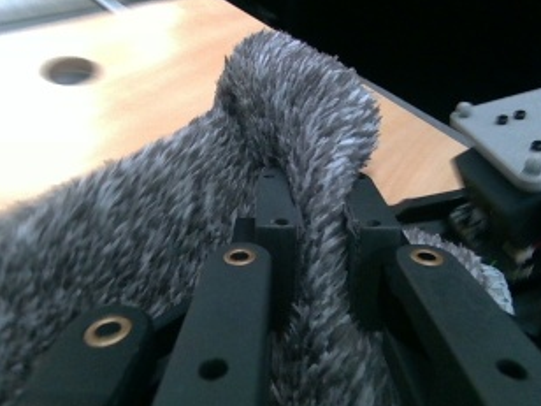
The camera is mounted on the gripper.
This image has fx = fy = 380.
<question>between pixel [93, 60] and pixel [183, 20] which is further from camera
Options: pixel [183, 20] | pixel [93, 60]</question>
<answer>pixel [183, 20]</answer>
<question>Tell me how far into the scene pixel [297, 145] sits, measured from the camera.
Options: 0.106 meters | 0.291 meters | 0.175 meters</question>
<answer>0.106 meters</answer>
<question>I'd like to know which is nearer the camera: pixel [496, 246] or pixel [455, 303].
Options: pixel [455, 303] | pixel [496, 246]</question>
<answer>pixel [455, 303]</answer>
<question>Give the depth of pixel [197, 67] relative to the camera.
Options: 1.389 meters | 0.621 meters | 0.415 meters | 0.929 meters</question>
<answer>0.415 meters</answer>
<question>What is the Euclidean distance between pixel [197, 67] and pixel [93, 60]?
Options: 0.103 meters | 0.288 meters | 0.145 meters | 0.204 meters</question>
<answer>0.103 meters</answer>
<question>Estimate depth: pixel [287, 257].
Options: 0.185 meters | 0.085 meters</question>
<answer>0.085 meters</answer>
